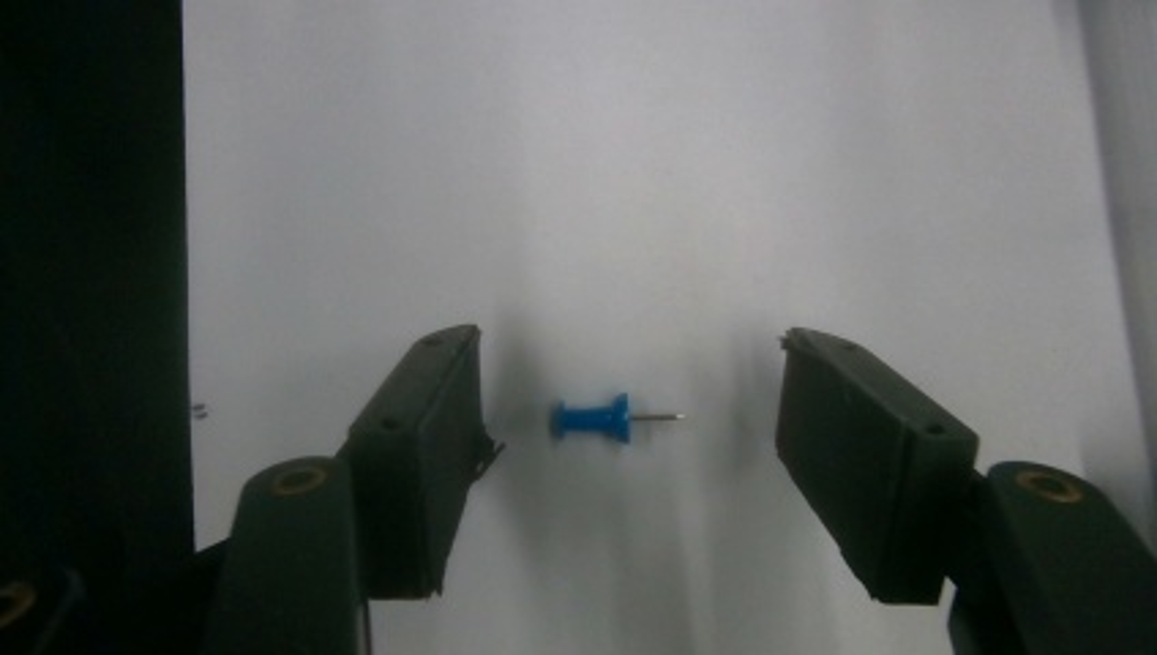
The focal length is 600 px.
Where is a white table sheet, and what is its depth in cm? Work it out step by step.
Position in the image: (656, 165)
Opposite edges: (192, 327), (1122, 327)
Apparent size = 1122 - 192 = 930 px
Real size ≈ 17.9 cm
Depth = focal length * real size / apparent size = 600 * 17.9 / 930 = 11.5 cm
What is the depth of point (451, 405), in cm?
7.7
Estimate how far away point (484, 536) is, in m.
0.111
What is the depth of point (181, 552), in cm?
11.1
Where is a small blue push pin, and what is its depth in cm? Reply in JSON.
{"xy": [596, 418], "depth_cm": 11.0}
